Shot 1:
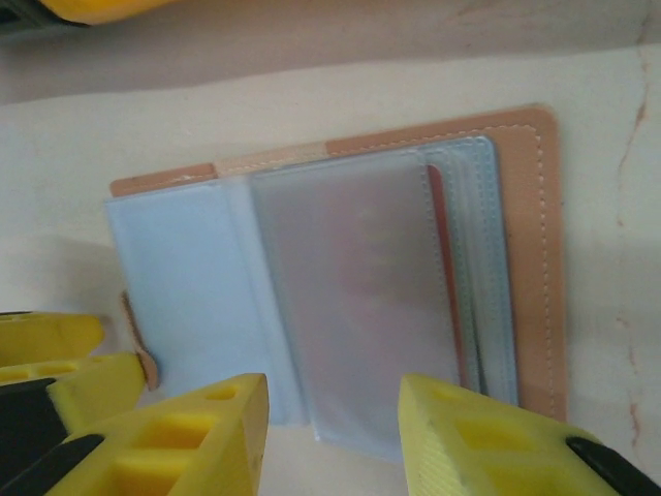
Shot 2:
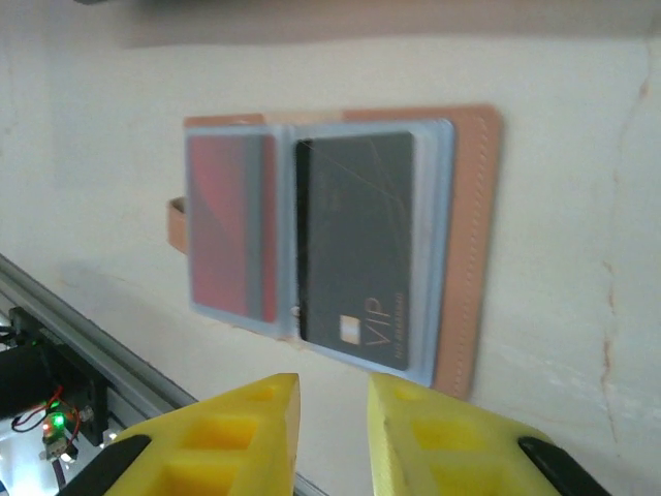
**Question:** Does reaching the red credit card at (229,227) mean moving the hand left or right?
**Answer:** left

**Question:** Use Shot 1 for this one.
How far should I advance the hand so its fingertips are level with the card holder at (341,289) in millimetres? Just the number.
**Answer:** 38

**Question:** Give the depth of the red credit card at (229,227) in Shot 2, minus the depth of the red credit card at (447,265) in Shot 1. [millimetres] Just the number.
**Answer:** 83

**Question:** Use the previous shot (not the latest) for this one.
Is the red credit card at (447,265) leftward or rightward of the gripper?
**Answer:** right

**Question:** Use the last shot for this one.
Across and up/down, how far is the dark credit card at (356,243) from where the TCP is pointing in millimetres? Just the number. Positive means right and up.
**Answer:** [9, 5]

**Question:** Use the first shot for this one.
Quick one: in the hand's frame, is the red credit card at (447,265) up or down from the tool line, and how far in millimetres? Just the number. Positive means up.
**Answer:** 19

